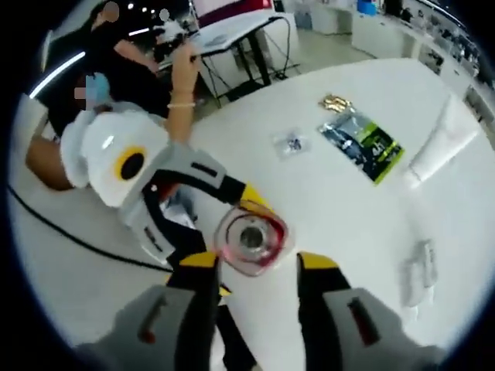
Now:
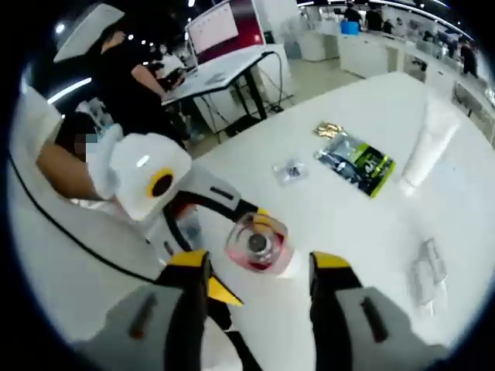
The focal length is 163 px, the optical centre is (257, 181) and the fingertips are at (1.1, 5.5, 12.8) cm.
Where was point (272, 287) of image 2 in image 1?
[263, 275]
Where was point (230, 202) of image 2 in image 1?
[214, 179]
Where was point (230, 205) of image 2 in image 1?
[213, 182]
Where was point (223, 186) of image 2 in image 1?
[206, 161]
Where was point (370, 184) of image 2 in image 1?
[375, 168]
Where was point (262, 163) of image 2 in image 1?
[261, 133]
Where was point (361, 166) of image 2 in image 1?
[368, 147]
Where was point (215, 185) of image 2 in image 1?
[196, 160]
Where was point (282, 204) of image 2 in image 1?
[281, 179]
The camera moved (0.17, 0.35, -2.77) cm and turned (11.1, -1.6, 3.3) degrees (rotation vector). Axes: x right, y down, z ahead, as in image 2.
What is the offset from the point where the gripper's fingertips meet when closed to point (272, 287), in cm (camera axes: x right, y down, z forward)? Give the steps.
Same point in image 1: (263, 275)
Lens distortion: too large to triangulate
Estimated depth ~ 22.1 cm
Right of the camera ~ 2.4 cm
Down from the camera ~ 17.2 cm
From the fingertips = (right, down, depth) - fingertips = (2.4, 17.2, 22.1) - (1.1, 5.5, 12.8) = (1.3, 11.7, 9.3) cm
Would the fingertips close on that exact spot? no
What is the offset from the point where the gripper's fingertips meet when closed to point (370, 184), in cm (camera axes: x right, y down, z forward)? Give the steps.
Same point in image 1: (375, 168)
Lens distortion: too large to triangulate
Estimated depth ~ 24.8 cm
Right of the camera ~ 20.8 cm
Down from the camera ~ 0.5 cm
From the fingertips = (right, down, depth) - fingertips = (20.8, 0.5, 24.8) - (1.1, 5.5, 12.8) = (19.7, -5.0, 12.0) cm
Would the fingertips close on that exact spot? no
